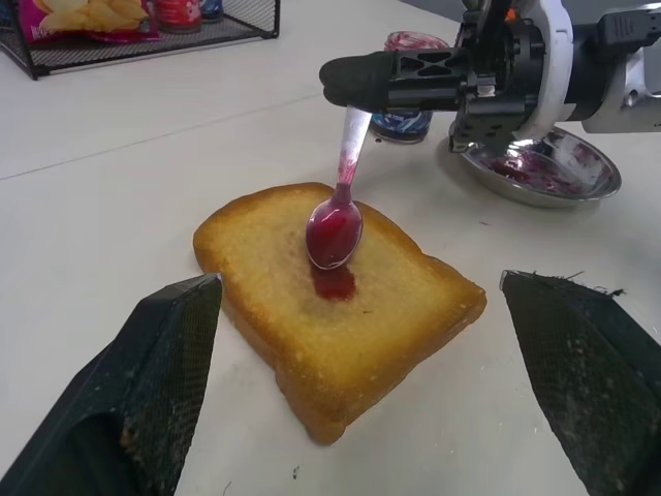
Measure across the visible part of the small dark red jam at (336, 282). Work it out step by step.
Real size ≈ 2.0 cm
Edges: (313, 282), (354, 282)
Size in pixels = 354 - 313 = 41 px
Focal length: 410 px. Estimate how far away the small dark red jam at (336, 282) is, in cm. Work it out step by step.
Distance = focal length * real size / size in pixels = 410 * 2.0 / 41 = 20.0 cm
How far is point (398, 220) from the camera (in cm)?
28.2
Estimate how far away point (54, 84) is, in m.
0.369
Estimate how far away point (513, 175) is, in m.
0.343
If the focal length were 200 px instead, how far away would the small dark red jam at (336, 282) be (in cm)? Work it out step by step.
Distance = focal length * real size / size in pixels = 200 * 2.0 / 41 = 9.8 cm
